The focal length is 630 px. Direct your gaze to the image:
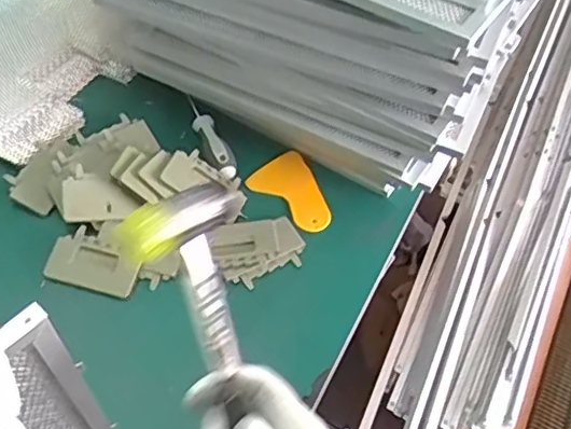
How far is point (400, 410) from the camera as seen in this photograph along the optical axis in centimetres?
72.5

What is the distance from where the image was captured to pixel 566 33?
1347 millimetres

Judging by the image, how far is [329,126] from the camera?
0.60 m

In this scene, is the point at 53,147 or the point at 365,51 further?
the point at 53,147

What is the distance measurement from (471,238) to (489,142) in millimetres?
213

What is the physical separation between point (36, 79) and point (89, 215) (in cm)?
19.7

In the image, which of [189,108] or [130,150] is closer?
[130,150]

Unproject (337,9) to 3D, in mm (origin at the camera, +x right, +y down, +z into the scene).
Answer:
(39, -152, 463)

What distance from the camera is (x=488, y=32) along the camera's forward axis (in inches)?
18.78

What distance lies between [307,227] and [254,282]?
0.276 feet

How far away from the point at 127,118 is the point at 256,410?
1.406ft

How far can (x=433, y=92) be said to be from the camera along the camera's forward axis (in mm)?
511

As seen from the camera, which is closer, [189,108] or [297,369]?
[297,369]

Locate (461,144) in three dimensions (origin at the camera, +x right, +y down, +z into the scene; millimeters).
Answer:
(154, -61, 549)

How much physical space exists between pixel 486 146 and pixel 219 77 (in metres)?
0.53

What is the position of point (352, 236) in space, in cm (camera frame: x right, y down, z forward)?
(6.9, 2.3, 64.3)

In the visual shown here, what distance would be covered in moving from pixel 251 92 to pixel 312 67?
96 mm

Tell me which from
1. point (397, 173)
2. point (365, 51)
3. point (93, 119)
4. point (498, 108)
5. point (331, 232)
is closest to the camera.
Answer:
point (365, 51)

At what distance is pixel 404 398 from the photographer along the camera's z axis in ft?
2.39

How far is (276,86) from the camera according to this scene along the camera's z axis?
59.7cm

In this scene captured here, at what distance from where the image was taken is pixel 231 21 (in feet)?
1.80

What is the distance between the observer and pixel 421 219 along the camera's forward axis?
1177 mm

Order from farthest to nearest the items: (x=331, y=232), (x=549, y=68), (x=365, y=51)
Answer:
(x=549, y=68) → (x=331, y=232) → (x=365, y=51)
